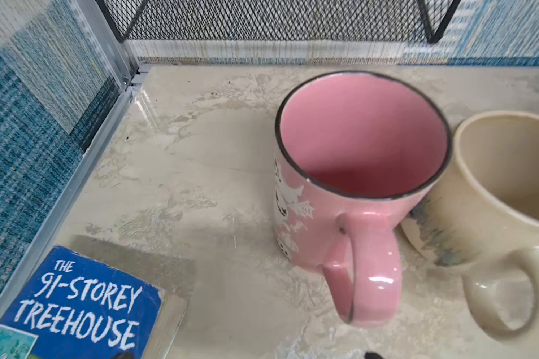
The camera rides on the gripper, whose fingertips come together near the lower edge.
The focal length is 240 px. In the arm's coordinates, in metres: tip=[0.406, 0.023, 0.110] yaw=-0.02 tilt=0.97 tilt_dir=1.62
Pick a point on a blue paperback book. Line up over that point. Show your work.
Blue paperback book: pixel (75, 316)
Where the gripper would land: (257, 344)
Error right in the picture ≈ -0.131 m
Error up in the picture ≈ 0.017 m
Picture right, in the arm's axes = (cos(yaw), sin(yaw)) = (cos(-0.02), sin(-0.02)) = (1.000, -0.020)
Picture up, in the arm's axes = (-sin(yaw), cos(yaw)) = (0.020, 1.000)
Move = error right * picture right + error up * picture up = -0.131 * (1.000, -0.020) + 0.017 * (0.020, 1.000) = (-0.131, 0.020) m
Target = tip + move = (0.406, 0.023) + (-0.131, 0.020) = (0.275, 0.043) m
Length of the move = sqrt((-0.131)^2 + 0.020^2) = 0.133 m
Already lined up (within 0.02 m)? 0.133 >= 0.02, so no
